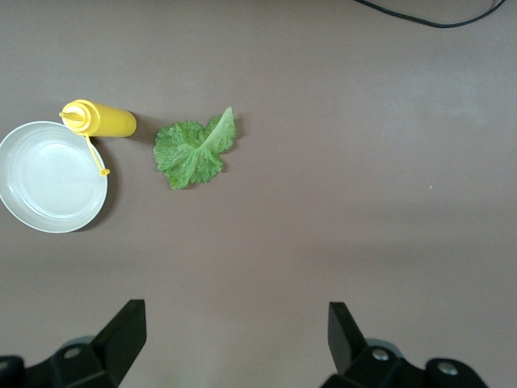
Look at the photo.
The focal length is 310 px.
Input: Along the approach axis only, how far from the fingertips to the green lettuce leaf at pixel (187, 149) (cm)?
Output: Approx. 38.9 centimetres.
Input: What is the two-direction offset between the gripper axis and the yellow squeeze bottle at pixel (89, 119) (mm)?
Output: Left: 211 millimetres, up: 130 millimetres.
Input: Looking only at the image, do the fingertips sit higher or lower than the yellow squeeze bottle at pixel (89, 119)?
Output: Lower.
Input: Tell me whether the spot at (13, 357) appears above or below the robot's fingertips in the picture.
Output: Below.
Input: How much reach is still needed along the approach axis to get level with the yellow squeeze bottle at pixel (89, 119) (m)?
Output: Approx. 0.261 metres.
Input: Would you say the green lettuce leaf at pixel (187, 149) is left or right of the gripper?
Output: Left.
